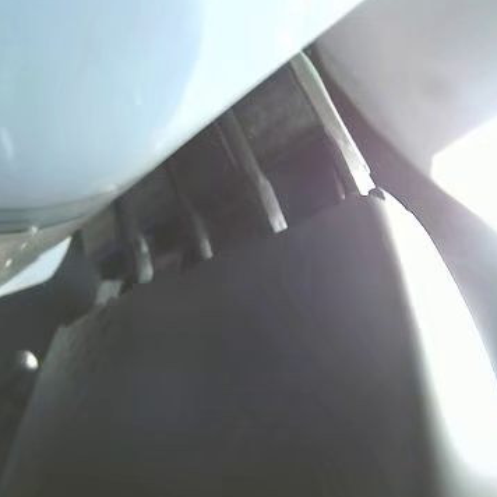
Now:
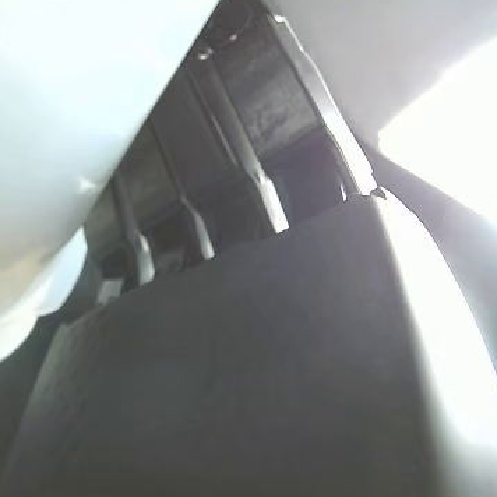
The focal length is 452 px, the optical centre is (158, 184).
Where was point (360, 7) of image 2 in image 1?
[429, 35]
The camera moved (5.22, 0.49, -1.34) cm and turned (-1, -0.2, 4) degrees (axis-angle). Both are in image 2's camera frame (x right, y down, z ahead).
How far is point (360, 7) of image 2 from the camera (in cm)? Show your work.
In image 1: (429, 35)
Lens distortion: small
Without the rotation = (429, 35) rotated by (1, 0.2, -4) degrees = (421, 7)
Parallax in x = 421 - 360 = 61 px
Pixels from centre = 421 - 158 = 263 px
Depth = (focal length * move right - pixels from centre * move ahead) / parallax = (452 * 5.22 - 263 * (-1.34)) / 61 = (2359.44 - (-352.42)) / 61 = 2711.86 / 61 = 44.5 cm
